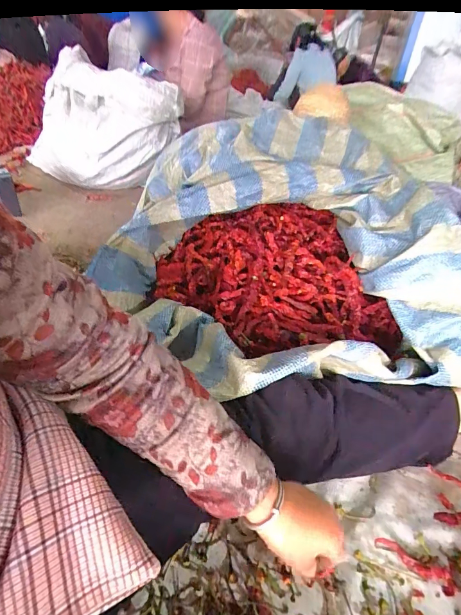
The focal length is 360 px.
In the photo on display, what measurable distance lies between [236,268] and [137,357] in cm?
32.4

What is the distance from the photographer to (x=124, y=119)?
1.157 meters

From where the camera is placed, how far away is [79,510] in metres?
0.265

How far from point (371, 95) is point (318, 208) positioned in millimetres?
595

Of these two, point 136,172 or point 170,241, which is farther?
point 136,172

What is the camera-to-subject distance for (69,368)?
0.935 feet

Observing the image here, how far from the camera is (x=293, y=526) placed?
1.053 ft

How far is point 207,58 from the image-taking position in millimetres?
1344

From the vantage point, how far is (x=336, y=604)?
37.5cm

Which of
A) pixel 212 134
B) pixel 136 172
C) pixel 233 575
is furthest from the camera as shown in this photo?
pixel 136 172

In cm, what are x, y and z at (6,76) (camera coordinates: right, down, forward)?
(-99.1, -102.0, 158.6)

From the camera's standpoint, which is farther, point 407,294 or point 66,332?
point 407,294

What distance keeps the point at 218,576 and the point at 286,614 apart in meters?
0.076

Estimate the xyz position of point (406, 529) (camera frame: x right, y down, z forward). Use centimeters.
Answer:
(21.4, 27.0, 43.6)

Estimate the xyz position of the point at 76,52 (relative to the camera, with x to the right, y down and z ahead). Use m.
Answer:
(-0.547, -0.909, 1.278)

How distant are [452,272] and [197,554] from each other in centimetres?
48.1

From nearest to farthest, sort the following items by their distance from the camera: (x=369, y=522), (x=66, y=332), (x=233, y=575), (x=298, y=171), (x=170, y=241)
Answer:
(x=66, y=332)
(x=233, y=575)
(x=369, y=522)
(x=298, y=171)
(x=170, y=241)

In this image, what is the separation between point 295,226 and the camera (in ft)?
2.126

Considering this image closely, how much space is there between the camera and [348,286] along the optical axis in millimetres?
564

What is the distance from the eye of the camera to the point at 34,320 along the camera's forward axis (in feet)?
0.783

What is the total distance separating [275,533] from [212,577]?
127mm

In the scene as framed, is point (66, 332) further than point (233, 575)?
No

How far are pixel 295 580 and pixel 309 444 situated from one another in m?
0.141
